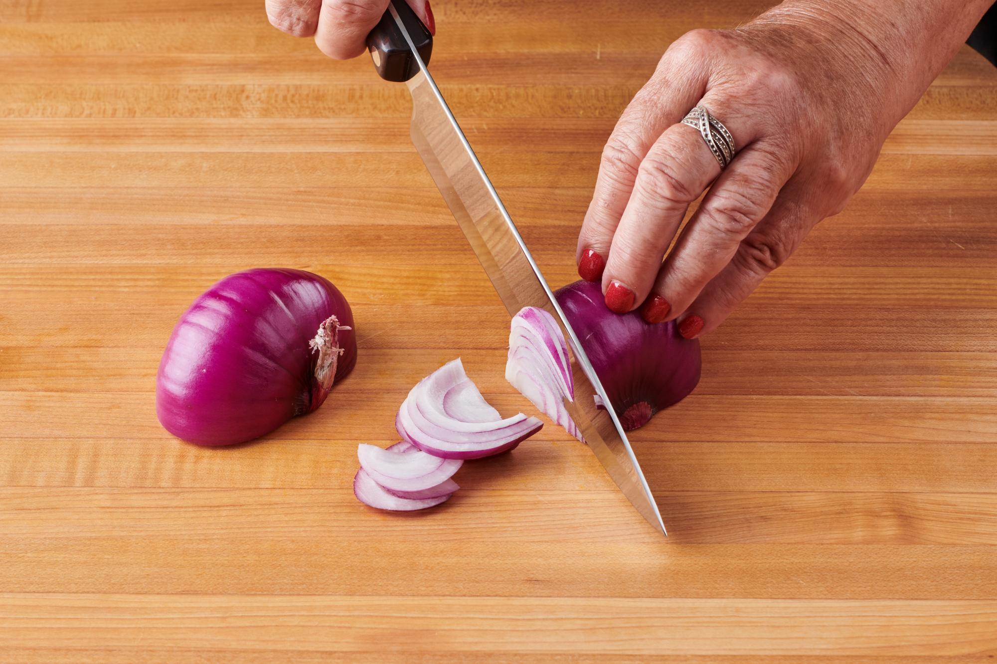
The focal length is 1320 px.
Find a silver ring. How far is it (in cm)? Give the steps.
Pixel: (712, 133)
Opposite edges: (693, 108), (732, 159)
Size in the image = √((732 − 693)² + (159 − 108)²) = 64 px
Physical size ≈ 2.1 cm
Distance from the camera = focal length × physical size ÷ size in the image = 1320 × 2.1 ÷ 64 = 43.3 cm
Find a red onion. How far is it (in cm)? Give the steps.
Pixel: (253, 356)
Opposite edges: (159, 419), (341, 296)
Size in the image = √((341 − 159)² + (419 − 296)²) = 220 px
Physical size ≈ 7.6 cm
Distance from the camera = focal length × physical size ÷ size in the image = 1320 × 7.6 ÷ 220 = 45.6 cm
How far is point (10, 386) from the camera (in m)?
0.482
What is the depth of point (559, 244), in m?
0.539
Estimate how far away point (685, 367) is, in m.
0.469
